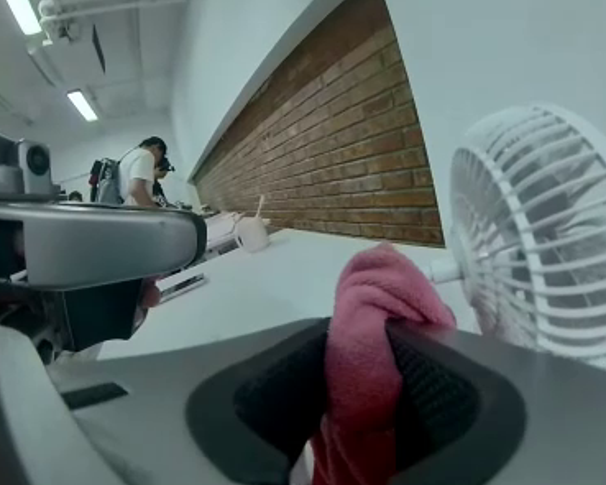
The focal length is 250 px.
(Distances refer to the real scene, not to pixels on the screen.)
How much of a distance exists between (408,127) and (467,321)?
20.91 inches

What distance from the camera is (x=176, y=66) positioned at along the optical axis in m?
2.503

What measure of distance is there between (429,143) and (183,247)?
402 mm

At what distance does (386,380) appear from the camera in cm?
9.1

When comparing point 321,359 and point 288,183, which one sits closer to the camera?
point 321,359

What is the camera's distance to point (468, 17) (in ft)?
0.662

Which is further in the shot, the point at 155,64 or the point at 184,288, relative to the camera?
the point at 155,64

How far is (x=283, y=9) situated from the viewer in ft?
1.961

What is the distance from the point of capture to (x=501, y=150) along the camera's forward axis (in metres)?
0.068

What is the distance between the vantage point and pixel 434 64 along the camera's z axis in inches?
11.16

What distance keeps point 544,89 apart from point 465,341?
13.15 inches

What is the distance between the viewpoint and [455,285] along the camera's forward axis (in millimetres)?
290

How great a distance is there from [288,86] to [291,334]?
44.20 inches

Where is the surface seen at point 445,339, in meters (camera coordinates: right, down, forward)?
(0.047, 0.036, 0.075)

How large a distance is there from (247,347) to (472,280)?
0.097 metres

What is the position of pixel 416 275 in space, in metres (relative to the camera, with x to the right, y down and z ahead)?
(0.047, 0.015, 0.098)

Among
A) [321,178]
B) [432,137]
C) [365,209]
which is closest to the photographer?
[432,137]

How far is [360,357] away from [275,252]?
624mm

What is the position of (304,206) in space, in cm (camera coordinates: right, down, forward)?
(0.5, -17.8, 123.9)

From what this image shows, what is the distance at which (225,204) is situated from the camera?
286.6 centimetres

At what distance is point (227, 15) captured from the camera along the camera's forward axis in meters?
0.953

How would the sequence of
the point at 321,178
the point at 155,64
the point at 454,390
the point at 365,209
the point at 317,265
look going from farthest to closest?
the point at 155,64 → the point at 321,178 → the point at 365,209 → the point at 317,265 → the point at 454,390

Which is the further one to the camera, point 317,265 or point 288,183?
point 288,183
